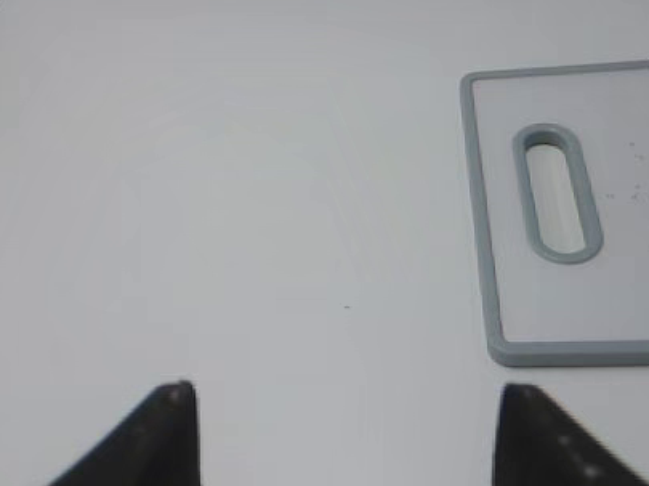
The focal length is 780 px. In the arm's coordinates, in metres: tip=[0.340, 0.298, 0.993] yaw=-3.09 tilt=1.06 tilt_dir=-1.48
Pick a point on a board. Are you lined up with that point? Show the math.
Board: at (648, 348)
Spot straight below the gripper: below the image
Offset right in the image ~ 0.137 m
Offset up in the image ~ 0.155 m
Image right, in the arm's axes = (cos(yaw), sin(yaw)) = (cos(-3.09), sin(-3.09)) = (-0.999, -0.052)
Image up, in the arm's axes = (-sin(yaw), cos(yaw)) = (0.052, -0.999)
Move = offset right * image right + offset up * image up = 0.137 * (-0.999, -0.052) + 0.155 * (0.052, -0.999) = (-0.129, -0.162) m
New position = tip + move = (0.340, 0.298) + (-0.129, -0.162) = (0.211, 0.136) m
Distance to move = sqrt((-0.129)**2 + (-0.162)**2) = 0.207 m
Lined up (within 0.02 m)? 0.207 >= 0.02, so no
